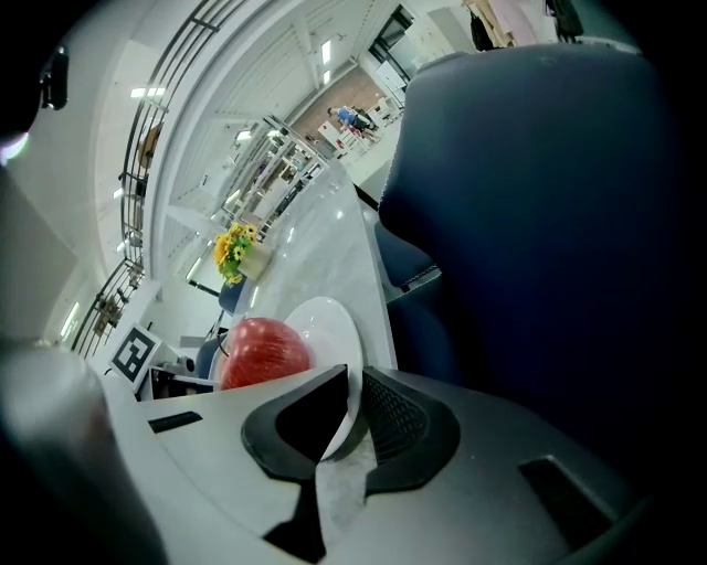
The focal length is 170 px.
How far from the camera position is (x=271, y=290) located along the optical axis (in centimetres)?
33.2

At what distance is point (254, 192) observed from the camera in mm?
2070

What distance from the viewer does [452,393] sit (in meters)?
0.062

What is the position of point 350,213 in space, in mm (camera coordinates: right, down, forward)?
(-6, -106, 232)

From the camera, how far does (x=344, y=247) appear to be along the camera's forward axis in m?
0.200

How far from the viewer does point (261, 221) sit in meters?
2.440

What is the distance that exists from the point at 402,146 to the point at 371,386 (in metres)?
0.225

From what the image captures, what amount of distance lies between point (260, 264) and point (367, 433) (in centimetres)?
51.1

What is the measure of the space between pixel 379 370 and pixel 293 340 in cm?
8.5

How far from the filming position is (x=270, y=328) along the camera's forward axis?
0.445 feet

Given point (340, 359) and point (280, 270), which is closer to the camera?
point (340, 359)

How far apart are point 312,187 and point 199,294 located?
235.58 inches

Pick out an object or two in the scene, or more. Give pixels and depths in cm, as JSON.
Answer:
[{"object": "small white plate", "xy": [333, 326], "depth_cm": 14.1}, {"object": "red apple", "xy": [263, 352], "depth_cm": 12.5}]

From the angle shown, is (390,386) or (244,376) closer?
(390,386)

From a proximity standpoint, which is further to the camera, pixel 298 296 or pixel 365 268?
pixel 298 296

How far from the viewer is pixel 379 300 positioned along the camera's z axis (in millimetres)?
132

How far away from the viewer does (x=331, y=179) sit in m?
0.430

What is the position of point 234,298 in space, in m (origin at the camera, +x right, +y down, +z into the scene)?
(-0.590, 0.063, 0.714)
